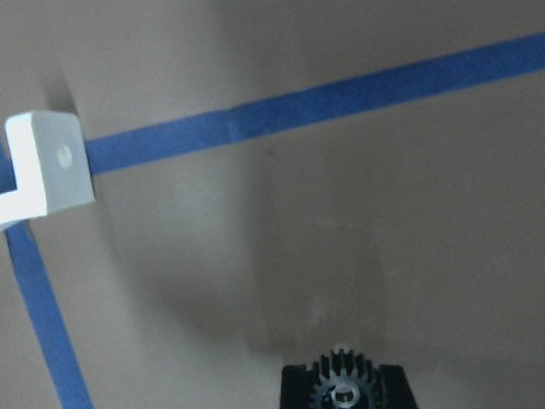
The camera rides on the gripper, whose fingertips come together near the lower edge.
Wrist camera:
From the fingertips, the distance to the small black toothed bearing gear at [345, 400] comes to 1.4 centimetres.
